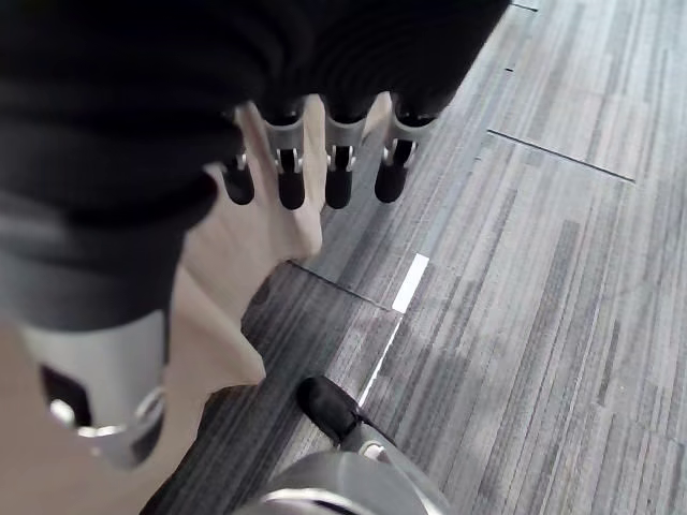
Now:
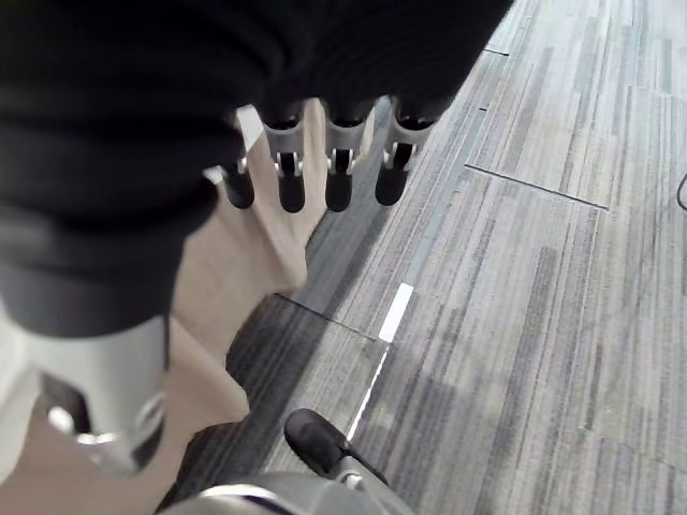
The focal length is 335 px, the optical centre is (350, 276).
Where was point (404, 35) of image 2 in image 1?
on the gripper
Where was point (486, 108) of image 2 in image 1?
on the gripper
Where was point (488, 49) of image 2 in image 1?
on the gripper
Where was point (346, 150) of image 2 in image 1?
on the gripper
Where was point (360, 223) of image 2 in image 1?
hidden
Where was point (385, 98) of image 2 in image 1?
on the gripper
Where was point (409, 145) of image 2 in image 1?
on the gripper
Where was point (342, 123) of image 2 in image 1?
on the gripper
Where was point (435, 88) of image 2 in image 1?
on the gripper
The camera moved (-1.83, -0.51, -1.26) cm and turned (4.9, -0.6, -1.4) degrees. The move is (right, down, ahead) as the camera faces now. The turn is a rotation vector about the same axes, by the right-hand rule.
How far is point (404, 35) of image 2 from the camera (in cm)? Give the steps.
In image 1: it moves with the camera, so can't triangulate
Depth by eye ≈ 5.5 cm
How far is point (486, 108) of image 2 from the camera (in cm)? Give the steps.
In image 1: it moves with the camera, so can't triangulate
Depth by eye ≈ 5.3 cm
